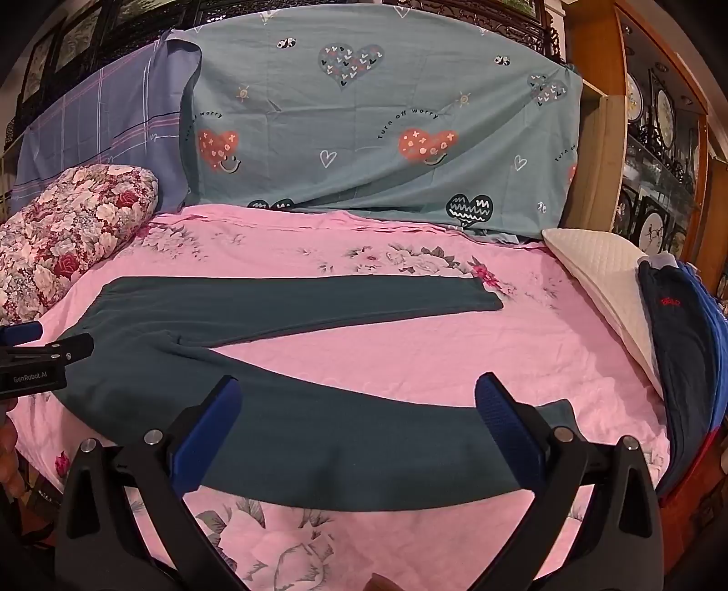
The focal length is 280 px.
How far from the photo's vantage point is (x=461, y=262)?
0.599 meters

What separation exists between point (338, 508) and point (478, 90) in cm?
90.1

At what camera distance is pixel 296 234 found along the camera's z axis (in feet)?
2.099

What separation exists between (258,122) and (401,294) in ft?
2.001

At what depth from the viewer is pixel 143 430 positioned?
0.608 ft

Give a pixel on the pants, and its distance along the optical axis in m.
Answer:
(282, 414), 0.240 m

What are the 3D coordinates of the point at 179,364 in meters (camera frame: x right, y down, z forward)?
(-0.212, 0.079, 0.272)

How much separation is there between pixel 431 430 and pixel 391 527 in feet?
0.335

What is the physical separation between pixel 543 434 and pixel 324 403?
0.728ft

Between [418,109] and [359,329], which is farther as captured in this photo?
[418,109]

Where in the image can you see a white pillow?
[605,282]

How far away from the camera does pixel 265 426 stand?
0.225 meters

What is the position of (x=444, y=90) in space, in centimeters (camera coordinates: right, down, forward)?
(22.5, -55.2, 57.6)

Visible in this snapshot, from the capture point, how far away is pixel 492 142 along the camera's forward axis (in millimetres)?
639

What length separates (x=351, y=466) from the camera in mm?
198

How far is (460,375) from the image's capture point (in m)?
0.313

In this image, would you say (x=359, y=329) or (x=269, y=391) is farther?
(x=359, y=329)

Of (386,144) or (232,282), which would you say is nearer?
(232,282)

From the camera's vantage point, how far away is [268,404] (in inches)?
9.78
